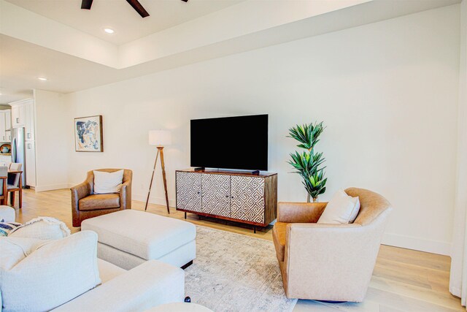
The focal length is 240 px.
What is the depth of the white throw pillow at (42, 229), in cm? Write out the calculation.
Endpoints: (11, 230), (70, 233)
Real size: about 29.4 cm
Apparent size = sqrt((70 - 11)^2 + (233 - 230)^2) = 59 px
Distance from the camera = focal length * real size / apparent size = 240 * 29.4 / 59 = 119.6 cm
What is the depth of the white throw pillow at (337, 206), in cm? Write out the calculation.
Endpoints: (317, 223), (358, 196)
Real size: about 40.2 cm
Apparent size = sqrt((358 - 317)^2 + (223 - 196)^2) = 49 px
Distance from the camera = focal length * real size / apparent size = 240 * 40.2 / 49 = 196.9 cm
